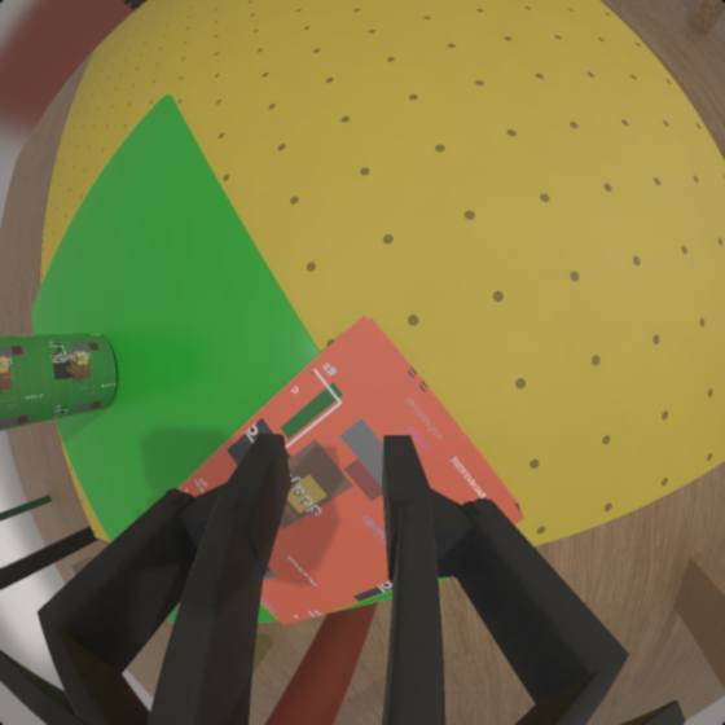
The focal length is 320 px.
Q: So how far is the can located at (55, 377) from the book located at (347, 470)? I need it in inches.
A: 8.2 in
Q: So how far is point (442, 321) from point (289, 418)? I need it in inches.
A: 3.4 in
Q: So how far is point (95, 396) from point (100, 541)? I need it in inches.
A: 91.2 in
